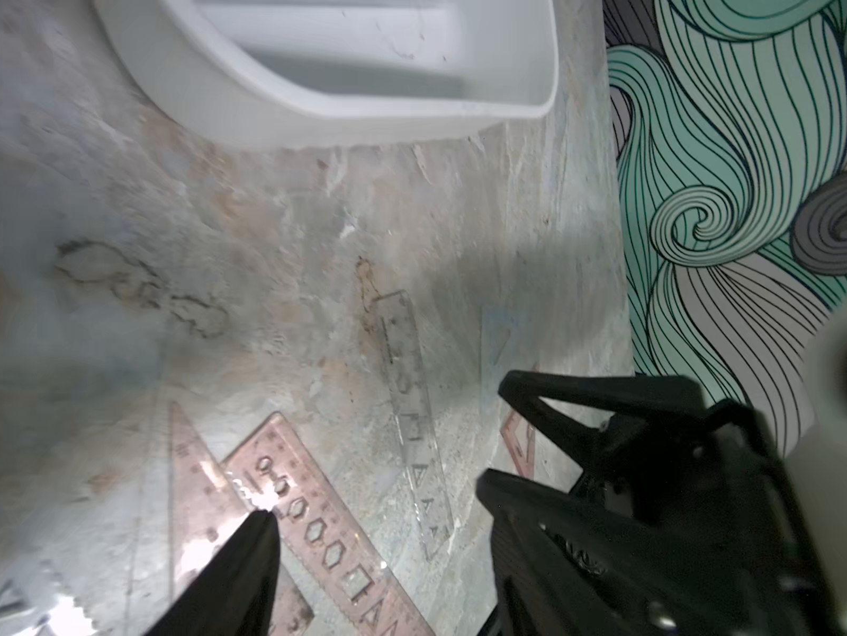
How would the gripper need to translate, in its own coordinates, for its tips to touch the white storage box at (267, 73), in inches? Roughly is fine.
1 inch left, then 4 inches up, then 2 inches forward
